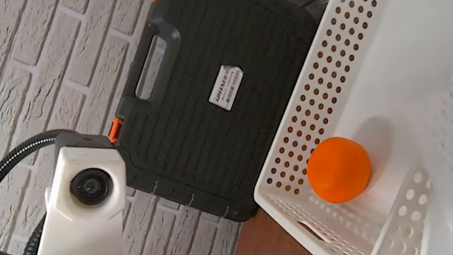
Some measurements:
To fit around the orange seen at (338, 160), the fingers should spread 7.2 cm.
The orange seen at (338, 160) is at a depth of 47.0 cm.
